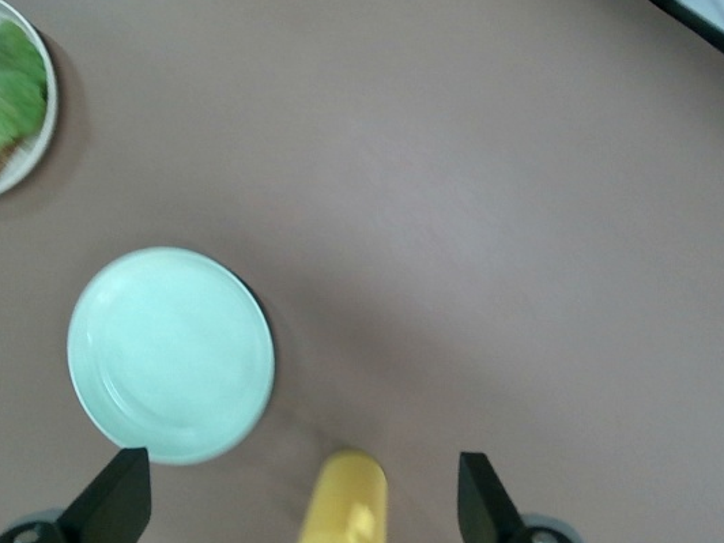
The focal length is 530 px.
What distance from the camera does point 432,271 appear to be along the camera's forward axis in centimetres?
47.9

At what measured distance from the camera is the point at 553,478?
478 millimetres

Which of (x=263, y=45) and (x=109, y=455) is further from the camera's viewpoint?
(x=109, y=455)

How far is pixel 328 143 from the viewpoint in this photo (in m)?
0.48

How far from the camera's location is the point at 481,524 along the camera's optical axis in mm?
123

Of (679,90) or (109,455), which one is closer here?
(679,90)

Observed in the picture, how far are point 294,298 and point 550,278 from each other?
0.757 feet

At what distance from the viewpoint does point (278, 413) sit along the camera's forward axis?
497 mm

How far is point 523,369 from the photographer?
18.73 inches

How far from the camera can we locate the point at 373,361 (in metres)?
0.49

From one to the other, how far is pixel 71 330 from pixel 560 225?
17.98 inches

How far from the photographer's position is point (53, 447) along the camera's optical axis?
0.52 metres

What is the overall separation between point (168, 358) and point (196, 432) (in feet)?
0.25

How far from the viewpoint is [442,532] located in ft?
1.60

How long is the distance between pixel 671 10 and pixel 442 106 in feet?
0.67

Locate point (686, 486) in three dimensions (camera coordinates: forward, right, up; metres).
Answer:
(0.469, 0.285, -0.189)

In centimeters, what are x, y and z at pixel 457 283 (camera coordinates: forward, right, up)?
(47.7, 8.6, -1.1)

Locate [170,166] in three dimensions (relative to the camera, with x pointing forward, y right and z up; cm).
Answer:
(49.4, -18.2, 10.0)

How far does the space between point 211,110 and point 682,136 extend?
0.42 m

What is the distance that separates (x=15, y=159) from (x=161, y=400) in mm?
272
